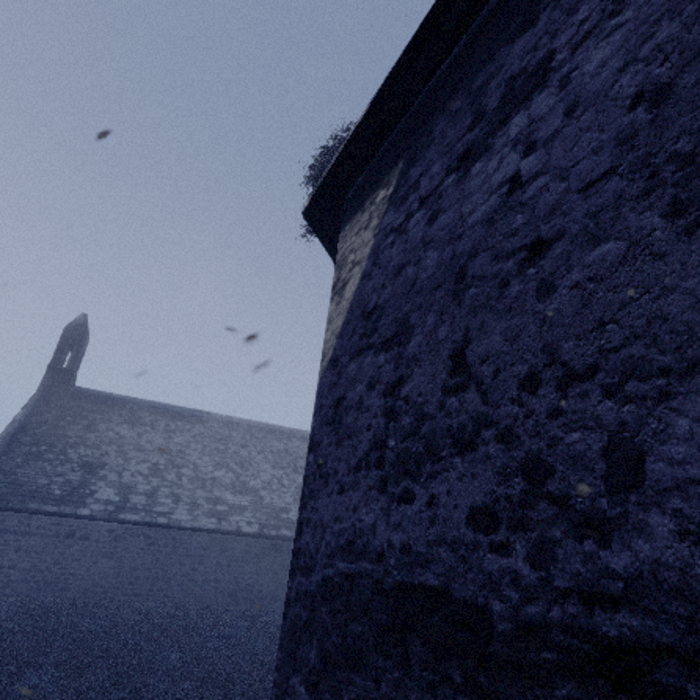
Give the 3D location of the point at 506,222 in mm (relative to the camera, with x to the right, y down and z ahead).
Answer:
(1096, -903, 3370)

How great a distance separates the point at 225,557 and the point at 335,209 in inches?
784

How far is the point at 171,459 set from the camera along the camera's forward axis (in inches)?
1035

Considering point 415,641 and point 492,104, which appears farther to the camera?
point 492,104

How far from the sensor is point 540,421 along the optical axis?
273 cm

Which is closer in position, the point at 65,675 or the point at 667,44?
the point at 667,44

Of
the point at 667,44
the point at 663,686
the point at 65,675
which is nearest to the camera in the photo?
the point at 663,686

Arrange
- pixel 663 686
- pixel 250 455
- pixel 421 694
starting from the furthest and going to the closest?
pixel 250 455 → pixel 421 694 → pixel 663 686

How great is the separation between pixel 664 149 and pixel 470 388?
1.79 meters

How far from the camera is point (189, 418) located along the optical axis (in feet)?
98.3

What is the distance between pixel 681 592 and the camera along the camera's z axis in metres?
1.93

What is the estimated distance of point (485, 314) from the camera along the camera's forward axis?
11.0 ft

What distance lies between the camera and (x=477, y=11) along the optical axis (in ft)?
14.7

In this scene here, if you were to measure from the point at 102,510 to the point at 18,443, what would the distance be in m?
5.41

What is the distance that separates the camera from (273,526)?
24.7 meters

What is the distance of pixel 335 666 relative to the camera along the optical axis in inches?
168

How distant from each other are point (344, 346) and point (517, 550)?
3.47m

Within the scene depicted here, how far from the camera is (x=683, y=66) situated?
2275 mm

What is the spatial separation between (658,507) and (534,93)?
2819 mm

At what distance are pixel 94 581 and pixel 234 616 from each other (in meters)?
7.02

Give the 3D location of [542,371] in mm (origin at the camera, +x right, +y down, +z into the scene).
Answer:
(1083, 105, 2789)

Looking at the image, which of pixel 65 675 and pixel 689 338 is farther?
pixel 65 675

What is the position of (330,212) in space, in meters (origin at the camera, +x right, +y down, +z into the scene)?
(-0.29, -2.17, 7.64)
